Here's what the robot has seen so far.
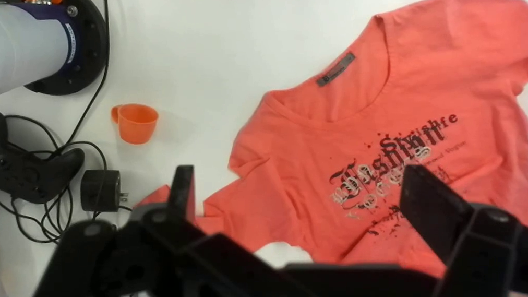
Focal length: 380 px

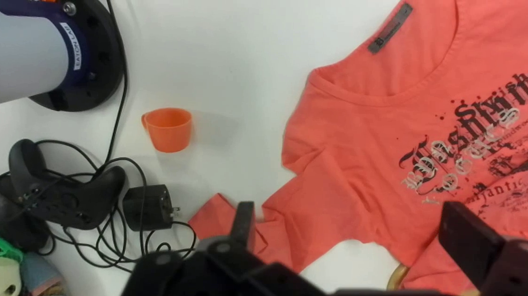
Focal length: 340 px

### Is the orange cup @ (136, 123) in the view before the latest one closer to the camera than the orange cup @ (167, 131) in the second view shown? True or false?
false

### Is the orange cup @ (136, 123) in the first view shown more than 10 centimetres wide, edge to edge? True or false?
false

